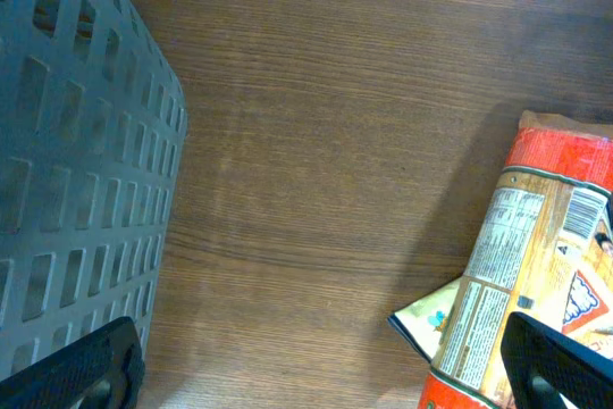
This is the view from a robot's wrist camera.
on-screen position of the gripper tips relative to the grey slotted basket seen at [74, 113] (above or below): Below.
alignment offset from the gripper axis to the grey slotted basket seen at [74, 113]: 121mm left, 34mm up.
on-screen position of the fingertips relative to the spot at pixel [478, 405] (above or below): Above.
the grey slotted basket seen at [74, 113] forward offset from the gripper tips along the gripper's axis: 108mm.
